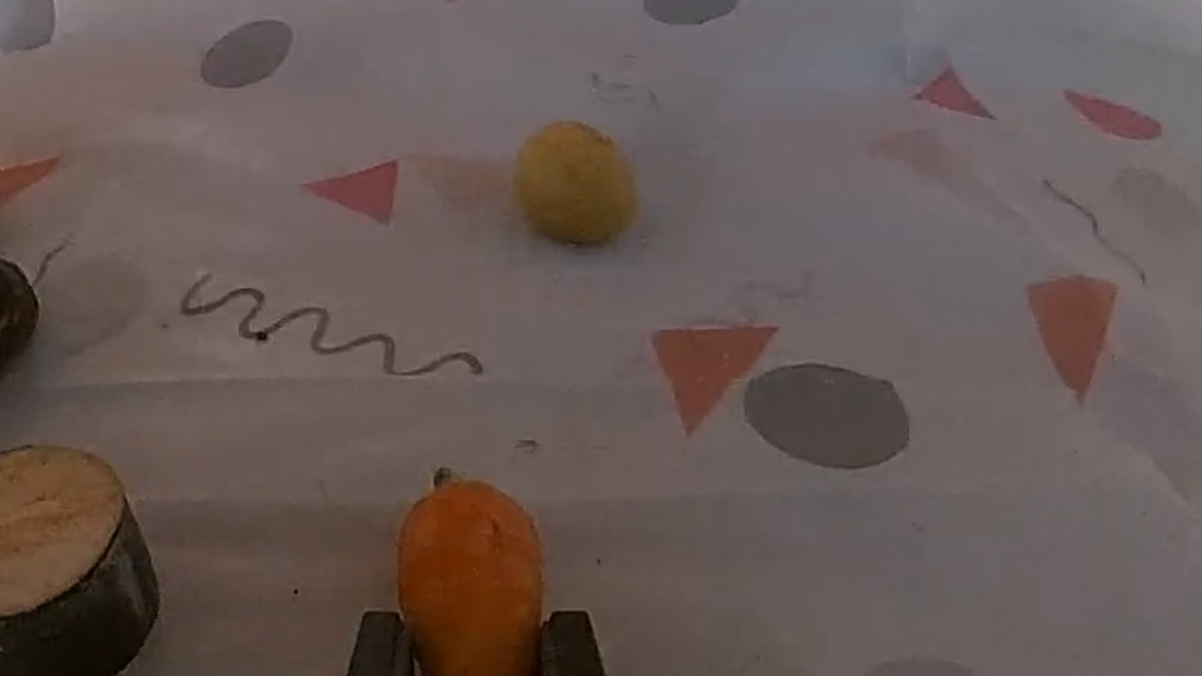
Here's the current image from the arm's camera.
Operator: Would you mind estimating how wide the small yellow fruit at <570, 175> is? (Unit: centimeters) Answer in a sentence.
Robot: To grasp the small yellow fruit at <570, 175>, the gripper must open about 2.6 centimeters.
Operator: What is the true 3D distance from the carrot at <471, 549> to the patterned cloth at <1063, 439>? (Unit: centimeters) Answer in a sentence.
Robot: The patterned cloth at <1063, 439> lies at a distance from the carrot at <471, 549> of about 11.7 centimeters.
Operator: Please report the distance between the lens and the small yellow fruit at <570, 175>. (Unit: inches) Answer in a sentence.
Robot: Seen from the camera, the small yellow fruit at <570, 175> lies at a depth of 7.6 inches.
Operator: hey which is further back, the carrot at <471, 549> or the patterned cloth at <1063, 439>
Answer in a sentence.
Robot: For the carrot at <471, 549> versus the patterned cloth at <1063, 439>, the deeper object is the patterned cloth.
